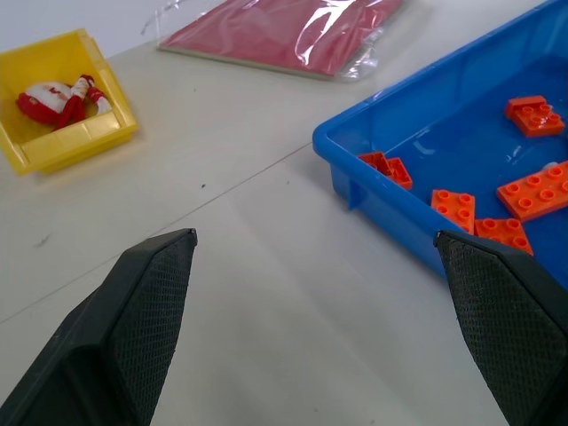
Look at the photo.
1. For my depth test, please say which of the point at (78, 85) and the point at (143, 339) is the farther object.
the point at (78, 85)
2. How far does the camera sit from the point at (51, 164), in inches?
13.9 inches
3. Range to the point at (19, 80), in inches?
15.9 inches
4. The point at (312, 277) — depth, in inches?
9.5 inches
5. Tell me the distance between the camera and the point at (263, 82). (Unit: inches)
16.4 inches
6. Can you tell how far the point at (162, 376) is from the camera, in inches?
2.9 inches
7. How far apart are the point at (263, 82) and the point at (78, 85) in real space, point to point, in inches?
8.7 inches
